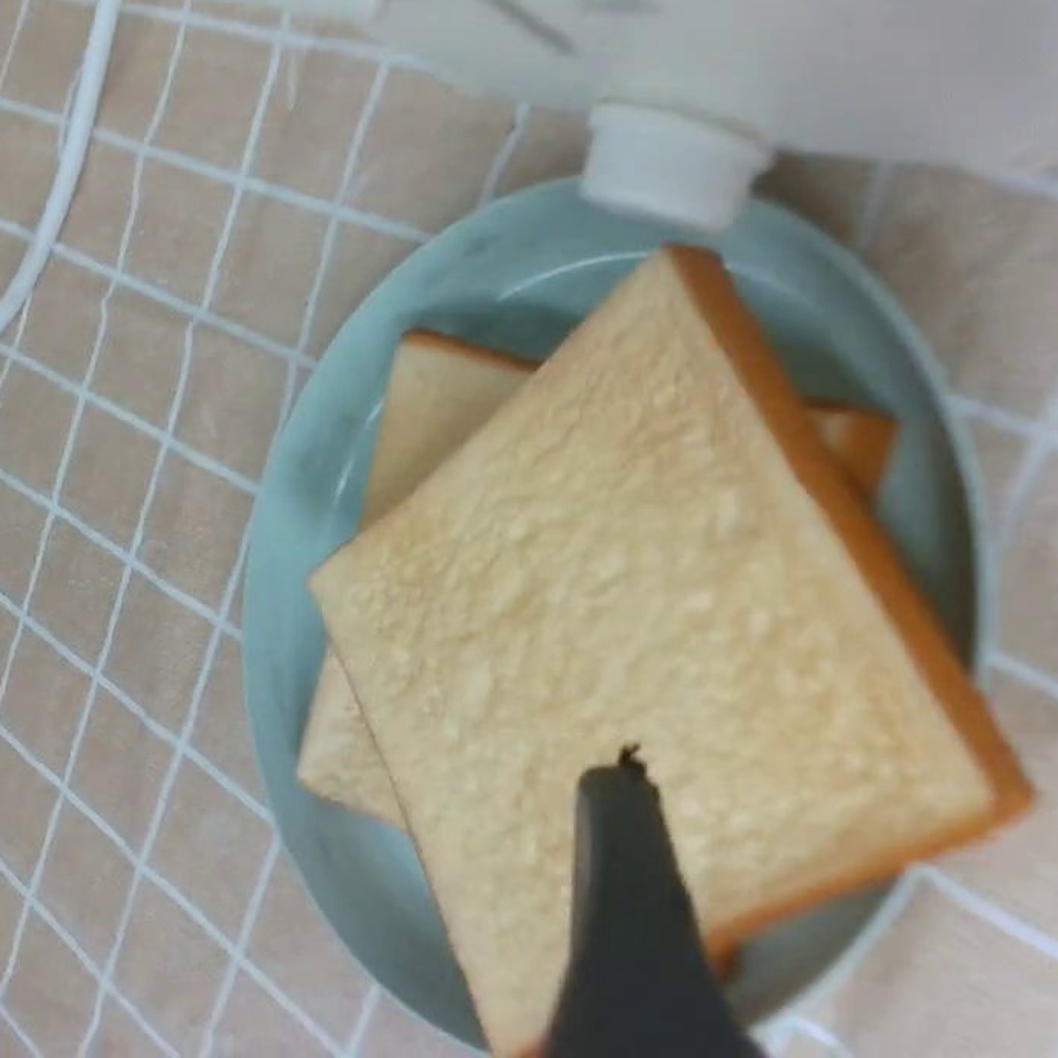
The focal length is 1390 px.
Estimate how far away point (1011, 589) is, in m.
0.254
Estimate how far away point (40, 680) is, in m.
0.479
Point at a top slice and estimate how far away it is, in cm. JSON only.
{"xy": [638, 627], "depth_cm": 25.6}
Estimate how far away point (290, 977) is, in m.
0.385
